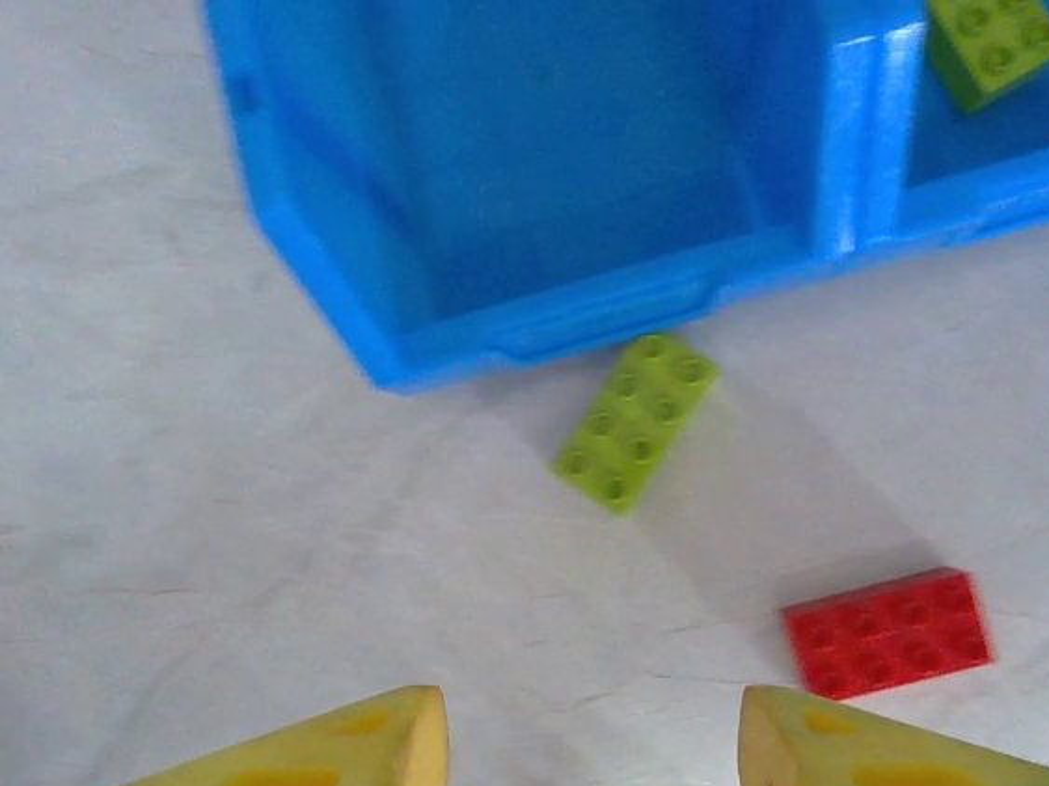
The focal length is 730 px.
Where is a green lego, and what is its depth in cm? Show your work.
Location: (634, 421)
Edge pixels: (586, 494), (685, 343)
Size in the image = sqrt((685 - 586)**2 + (494 - 343)**2) = 181 px
True size ~ 6.3 cm
Distance = focal length * true size / size in the image = 730 * 6.3 / 181 = 25.4 cm
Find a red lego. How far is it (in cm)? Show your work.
Location: (889, 632)
Edge pixels: (794, 659), (980, 611)
Size in the image = sqrt((980 - 794)**2 + (659 - 611)**2) = 192 px
True size ~ 6.3 cm
Distance = focal length * true size / size in the image = 730 * 6.3 / 192 = 24.0 cm
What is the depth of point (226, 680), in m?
0.286
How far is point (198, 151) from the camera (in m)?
0.295
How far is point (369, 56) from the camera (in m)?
0.284
